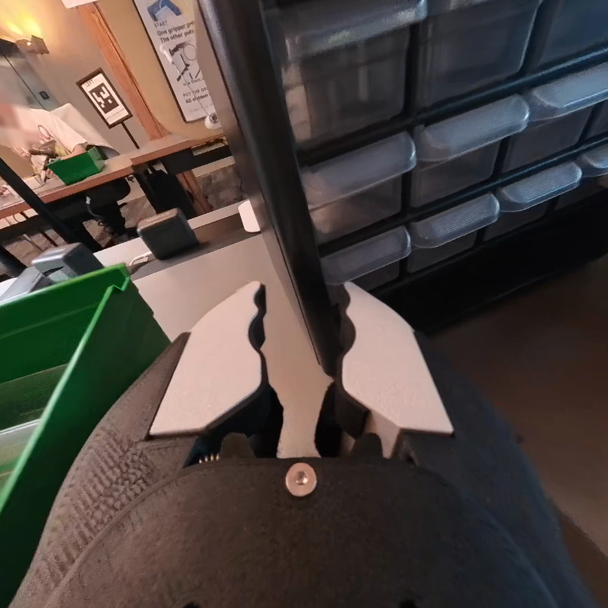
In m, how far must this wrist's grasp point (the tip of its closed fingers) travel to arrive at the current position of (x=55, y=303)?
0.222

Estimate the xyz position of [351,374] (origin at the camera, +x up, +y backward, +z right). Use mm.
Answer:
(-21, -76, 14)

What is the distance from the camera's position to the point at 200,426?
6.2cm

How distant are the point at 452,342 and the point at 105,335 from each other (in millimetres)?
251

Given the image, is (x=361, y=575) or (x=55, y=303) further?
(x=55, y=303)

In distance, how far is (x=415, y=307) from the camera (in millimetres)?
192

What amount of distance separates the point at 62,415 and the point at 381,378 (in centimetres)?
14.6

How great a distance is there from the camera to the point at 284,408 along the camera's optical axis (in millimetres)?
198

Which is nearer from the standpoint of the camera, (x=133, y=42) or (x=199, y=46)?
(x=199, y=46)

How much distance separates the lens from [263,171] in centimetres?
10.0

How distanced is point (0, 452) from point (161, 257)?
309 millimetres

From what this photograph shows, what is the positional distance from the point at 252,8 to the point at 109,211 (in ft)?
6.557

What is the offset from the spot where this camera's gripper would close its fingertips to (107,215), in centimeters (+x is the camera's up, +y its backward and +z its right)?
(53.8, -143.4, -121.3)

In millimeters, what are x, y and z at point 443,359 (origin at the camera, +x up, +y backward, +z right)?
(-18, -81, 44)

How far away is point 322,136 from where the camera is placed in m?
0.106

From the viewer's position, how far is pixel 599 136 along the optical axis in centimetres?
15.6

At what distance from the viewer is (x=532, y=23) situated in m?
0.105

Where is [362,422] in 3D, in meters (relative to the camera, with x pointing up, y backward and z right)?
(-0.032, -0.069, 0.016)

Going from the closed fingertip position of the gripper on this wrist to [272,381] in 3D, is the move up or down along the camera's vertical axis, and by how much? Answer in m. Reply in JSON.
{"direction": "down", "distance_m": 0.076}

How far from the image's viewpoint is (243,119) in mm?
91

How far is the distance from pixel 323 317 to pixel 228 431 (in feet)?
0.313

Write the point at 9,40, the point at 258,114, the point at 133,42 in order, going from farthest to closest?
1. the point at 9,40
2. the point at 133,42
3. the point at 258,114

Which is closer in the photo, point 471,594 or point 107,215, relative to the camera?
point 471,594

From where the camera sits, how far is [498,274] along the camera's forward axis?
0.661 feet

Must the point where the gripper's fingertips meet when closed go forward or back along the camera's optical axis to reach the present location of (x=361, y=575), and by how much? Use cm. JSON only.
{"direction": "back", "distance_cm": 10.5}

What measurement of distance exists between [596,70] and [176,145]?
1.639 meters

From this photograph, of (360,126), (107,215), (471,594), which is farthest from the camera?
(107,215)
